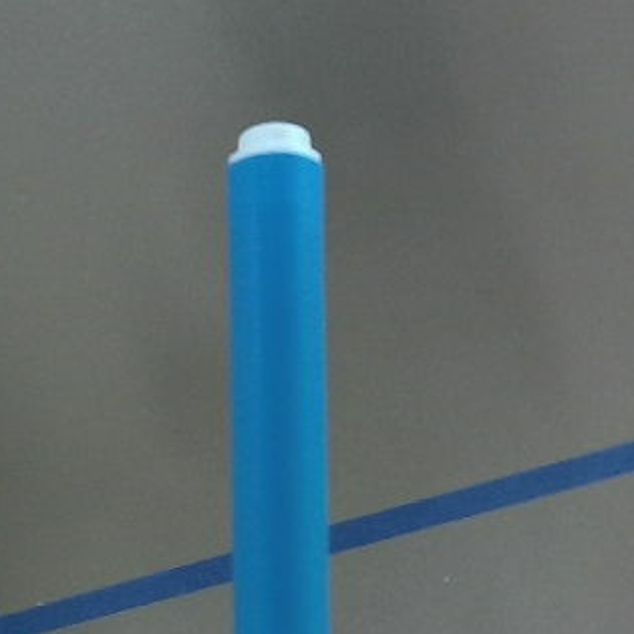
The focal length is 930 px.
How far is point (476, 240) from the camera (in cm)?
33.6
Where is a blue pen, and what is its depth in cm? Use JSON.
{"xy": [274, 170], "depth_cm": 13.7}
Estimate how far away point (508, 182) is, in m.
0.34
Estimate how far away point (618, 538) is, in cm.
32.2
